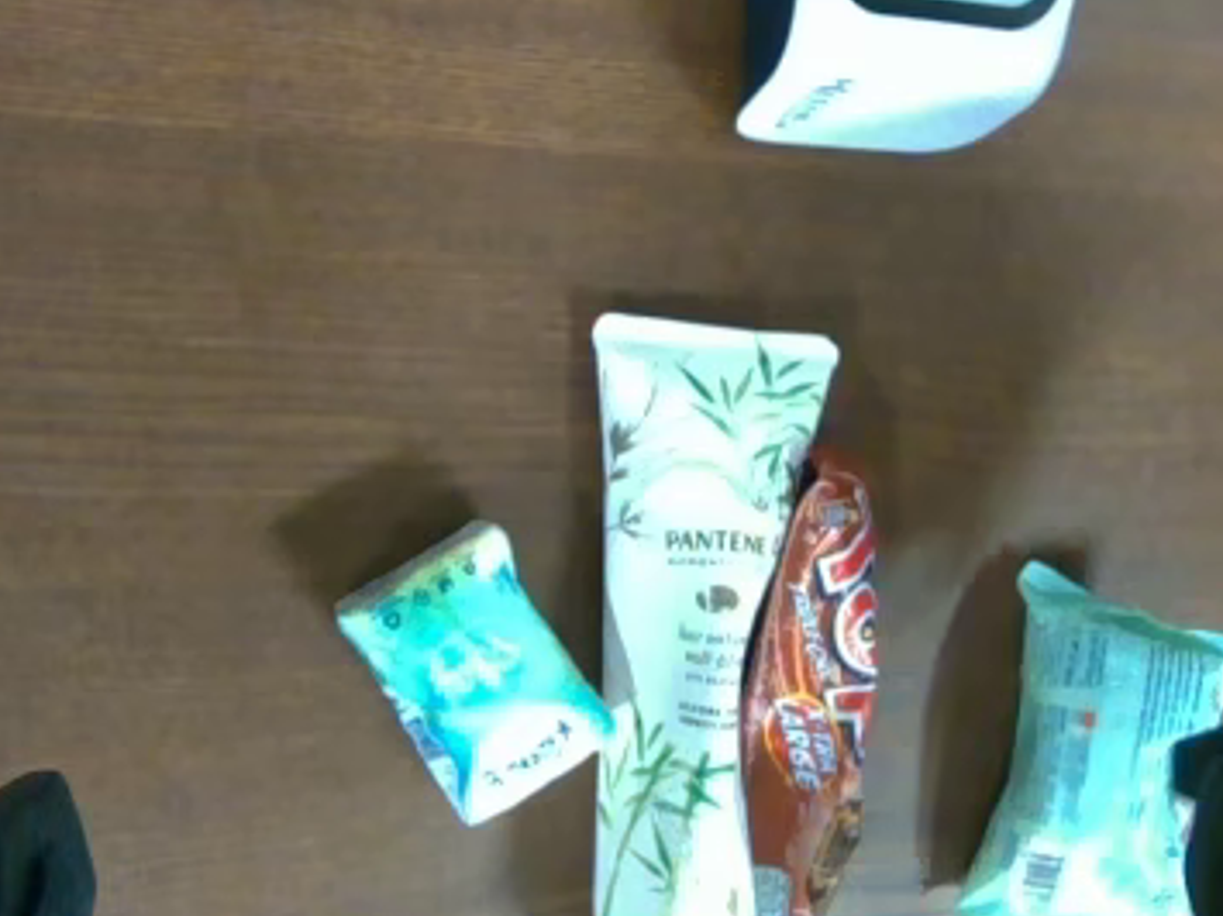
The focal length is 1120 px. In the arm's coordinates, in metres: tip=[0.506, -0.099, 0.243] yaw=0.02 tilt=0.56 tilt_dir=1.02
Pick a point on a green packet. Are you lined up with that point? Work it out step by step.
Green packet: pixel (494, 700)
Spot straight below the gripper: (375, 549)
Offset right in the picture ≈ 0.029 m
Offset up in the picture ≈ -0.039 m
Picture right, in the arm's axes = (cos(yaw), sin(yaw)) = (cos(0.02), sin(0.02)) = (1.000, 0.020)
Picture up, in the arm's axes = (-sin(yaw), cos(yaw)) = (-0.020, 1.000)
Move = offset right × picture right + offset up × picture up = 0.029 × (1.000, 0.020) + (-0.039) × (-0.020, 1.000) = (0.030, -0.038) m
Target = tip + move = (0.506, -0.099) + (0.030, -0.038) = (0.536, -0.137) m
Length of the move = √(0.030² + (-0.038)²) = 0.048 m
Lined up (within 0.02 m)? 0.048 ≥ 0.02, so no
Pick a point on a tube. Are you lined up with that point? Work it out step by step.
Tube: pixel (707, 390)
Spot straight below the gripper: (375, 549)
Offset right in the picture ≈ 0.096 m
Offset up in the picture ≈ 0.049 m
Picture right, in the arm's axes = (cos(yaw), sin(yaw)) = (cos(0.02), sin(0.02)) = (1.000, 0.020)
Picture up, in the arm's axes = (-sin(yaw), cos(yaw)) = (-0.020, 1.000)
Move = offset right × picture right + offset up × picture up = 0.096 × (1.000, 0.020) + 0.049 × (-0.020, 1.000) = (0.095, 0.051) m
Target = tip + move = (0.506, -0.099) + (0.095, 0.051) = (0.601, -0.048) m
Length of the move = √(0.095² + 0.051²) = 0.108 m
Lined up (within 0.02 m)? 0.108 ≥ 0.02, so no
